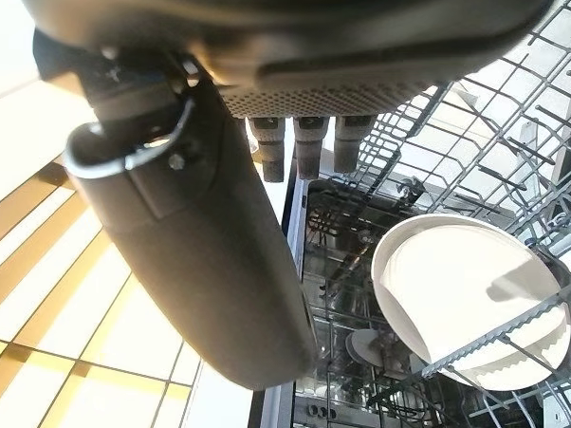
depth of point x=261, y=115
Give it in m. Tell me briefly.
Relative to the camera, point x=261, y=115 sits at a depth of 0.087 meters.

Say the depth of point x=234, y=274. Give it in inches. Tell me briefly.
The camera sees point x=234, y=274 at a depth of 2.5 inches.

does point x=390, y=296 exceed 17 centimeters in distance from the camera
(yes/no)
Yes

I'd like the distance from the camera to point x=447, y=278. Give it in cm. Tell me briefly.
Point x=447, y=278 sits 33.8 centimeters from the camera.

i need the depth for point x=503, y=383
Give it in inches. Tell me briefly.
The distance between the lens and point x=503, y=383 is 11.3 inches.

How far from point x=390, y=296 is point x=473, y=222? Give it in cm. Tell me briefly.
The distance separating point x=473, y=222 and point x=390, y=296 is roughly 12.9 centimeters.

